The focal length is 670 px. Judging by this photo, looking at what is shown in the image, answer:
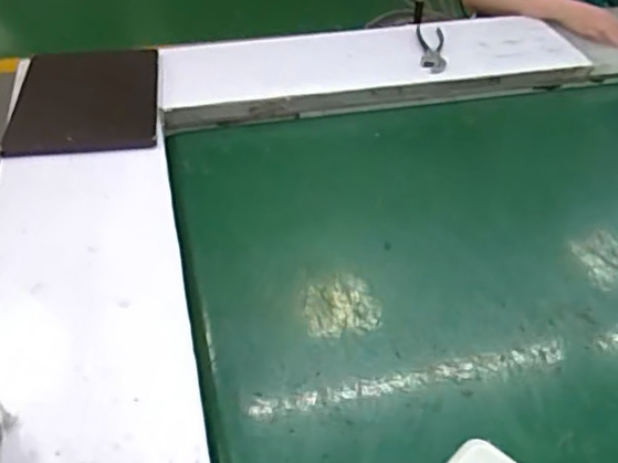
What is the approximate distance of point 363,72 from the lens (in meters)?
1.305

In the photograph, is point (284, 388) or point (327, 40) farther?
point (327, 40)

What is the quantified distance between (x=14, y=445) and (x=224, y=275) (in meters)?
0.354

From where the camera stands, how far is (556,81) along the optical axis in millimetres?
1371

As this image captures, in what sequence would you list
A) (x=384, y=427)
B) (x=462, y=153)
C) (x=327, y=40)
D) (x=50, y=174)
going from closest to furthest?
(x=384, y=427)
(x=50, y=174)
(x=462, y=153)
(x=327, y=40)

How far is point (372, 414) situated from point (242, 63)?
862 millimetres

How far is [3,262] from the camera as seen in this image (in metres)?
0.873

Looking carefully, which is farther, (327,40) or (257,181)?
(327,40)

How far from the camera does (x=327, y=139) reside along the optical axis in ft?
4.012

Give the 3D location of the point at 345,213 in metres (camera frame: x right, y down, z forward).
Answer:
(0.056, -0.027, 1.039)

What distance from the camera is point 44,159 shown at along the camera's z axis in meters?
1.045

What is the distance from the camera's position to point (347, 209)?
104.6cm

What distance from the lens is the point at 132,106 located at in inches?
46.36

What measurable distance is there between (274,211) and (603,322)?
1.614 feet

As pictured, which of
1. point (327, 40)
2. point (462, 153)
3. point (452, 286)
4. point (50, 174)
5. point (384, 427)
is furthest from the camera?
point (327, 40)

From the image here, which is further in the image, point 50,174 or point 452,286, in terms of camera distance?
point 50,174

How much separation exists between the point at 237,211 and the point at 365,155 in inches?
10.43

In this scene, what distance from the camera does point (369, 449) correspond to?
0.729 metres

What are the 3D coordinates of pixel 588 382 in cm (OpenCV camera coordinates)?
(33.4, 18.1, 80.8)

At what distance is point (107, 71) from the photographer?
4.000 feet

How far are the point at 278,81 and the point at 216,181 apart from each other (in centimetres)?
30.3

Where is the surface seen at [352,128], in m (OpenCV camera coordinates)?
(0.080, -0.191, 1.245)

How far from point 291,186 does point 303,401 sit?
1.375 feet
